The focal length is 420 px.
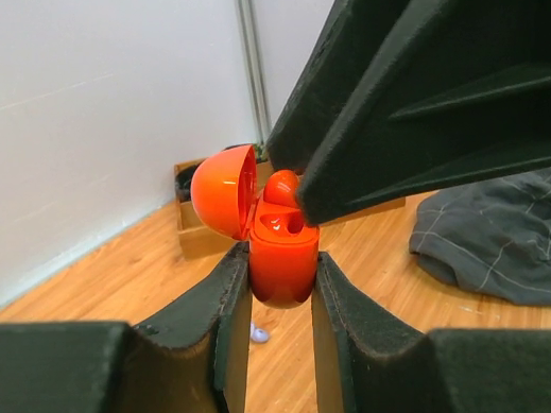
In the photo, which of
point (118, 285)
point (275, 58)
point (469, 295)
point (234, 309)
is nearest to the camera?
point (234, 309)

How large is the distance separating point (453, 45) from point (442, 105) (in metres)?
0.015

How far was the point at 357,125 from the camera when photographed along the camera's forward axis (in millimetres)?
109

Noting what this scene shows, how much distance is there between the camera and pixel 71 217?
2.162 ft

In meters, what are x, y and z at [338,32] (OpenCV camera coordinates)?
(0.021, -0.058, 0.137)

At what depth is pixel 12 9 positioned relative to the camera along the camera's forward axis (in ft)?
1.756

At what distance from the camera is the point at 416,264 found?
523 millimetres

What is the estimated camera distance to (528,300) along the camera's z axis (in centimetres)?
43.8

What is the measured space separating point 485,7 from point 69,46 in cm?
64.0

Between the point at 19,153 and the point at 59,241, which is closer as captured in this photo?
the point at 19,153

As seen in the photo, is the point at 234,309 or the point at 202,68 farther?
the point at 202,68

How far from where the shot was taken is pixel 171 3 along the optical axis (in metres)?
0.730

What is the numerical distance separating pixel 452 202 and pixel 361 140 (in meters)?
0.464

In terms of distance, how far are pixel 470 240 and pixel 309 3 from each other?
1.848 feet

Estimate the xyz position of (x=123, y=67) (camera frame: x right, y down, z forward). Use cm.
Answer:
(-24.9, -22.8, 68.1)

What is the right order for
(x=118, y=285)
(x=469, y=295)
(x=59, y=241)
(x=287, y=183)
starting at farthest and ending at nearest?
(x=59, y=241)
(x=118, y=285)
(x=469, y=295)
(x=287, y=183)

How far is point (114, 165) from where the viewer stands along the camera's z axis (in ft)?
2.310

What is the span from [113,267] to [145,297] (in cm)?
10.4

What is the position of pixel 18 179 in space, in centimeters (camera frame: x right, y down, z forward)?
(-36.1, -3.7, 58.4)

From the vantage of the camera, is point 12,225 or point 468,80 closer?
point 468,80

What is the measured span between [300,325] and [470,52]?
1.298ft

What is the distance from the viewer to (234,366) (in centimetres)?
9.4

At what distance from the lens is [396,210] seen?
63.9 cm
